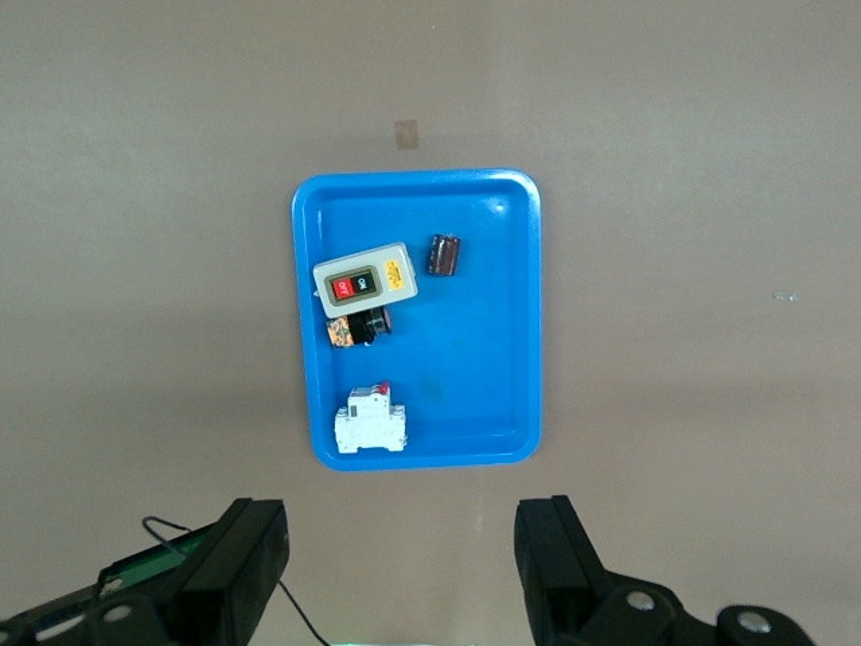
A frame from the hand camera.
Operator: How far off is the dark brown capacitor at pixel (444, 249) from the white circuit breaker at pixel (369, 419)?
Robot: 20.6 cm
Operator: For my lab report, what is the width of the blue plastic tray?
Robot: 26.2 cm
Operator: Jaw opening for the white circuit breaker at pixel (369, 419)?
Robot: 7.8 cm
